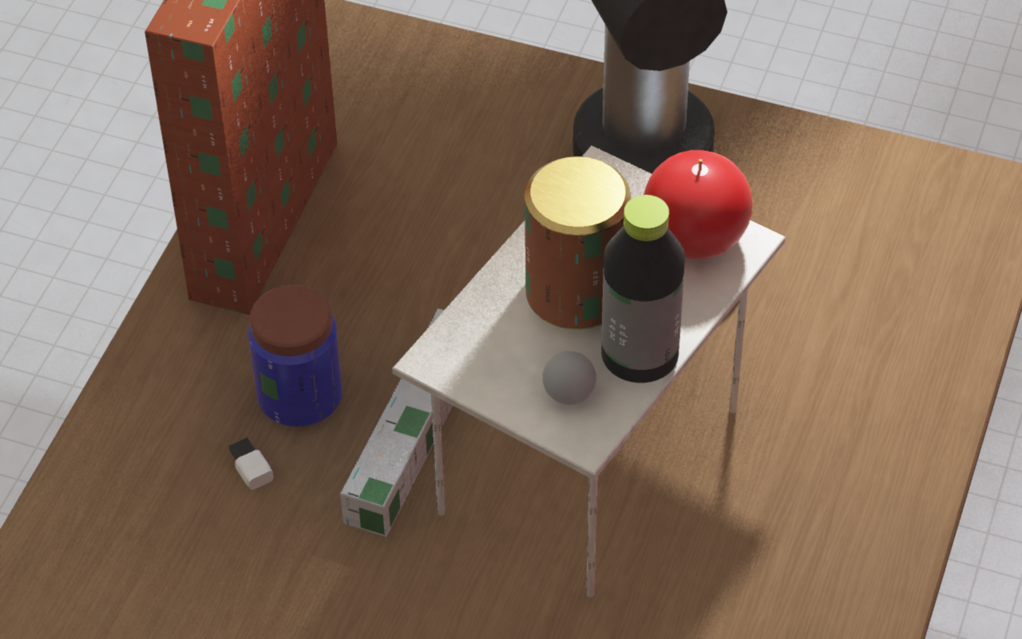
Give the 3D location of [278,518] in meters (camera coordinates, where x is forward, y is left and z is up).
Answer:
(1.967, 0.180, -0.154)

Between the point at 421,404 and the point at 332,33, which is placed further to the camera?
the point at 332,33

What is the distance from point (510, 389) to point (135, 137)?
1615 millimetres

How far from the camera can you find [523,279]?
1865mm

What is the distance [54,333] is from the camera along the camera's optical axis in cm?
310.0

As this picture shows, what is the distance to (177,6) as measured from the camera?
1891mm

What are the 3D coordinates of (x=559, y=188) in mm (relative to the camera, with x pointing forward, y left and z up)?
(1773, -34, 92)

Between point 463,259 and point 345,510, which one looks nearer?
point 345,510

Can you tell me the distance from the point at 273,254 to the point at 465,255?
16.1cm

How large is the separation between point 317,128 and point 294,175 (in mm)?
54

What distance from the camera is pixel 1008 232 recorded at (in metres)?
2.15

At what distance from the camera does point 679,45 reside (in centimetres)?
205.2

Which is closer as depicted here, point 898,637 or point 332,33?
point 898,637

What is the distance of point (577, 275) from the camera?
1783mm

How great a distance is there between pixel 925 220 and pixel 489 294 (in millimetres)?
481

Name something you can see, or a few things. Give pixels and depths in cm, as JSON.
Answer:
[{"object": "can", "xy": [571, 238], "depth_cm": 175.3}, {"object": "ball", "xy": [569, 377], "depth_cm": 176.2}]

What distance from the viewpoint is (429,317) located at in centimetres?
209.6

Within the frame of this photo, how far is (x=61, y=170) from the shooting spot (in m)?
3.27
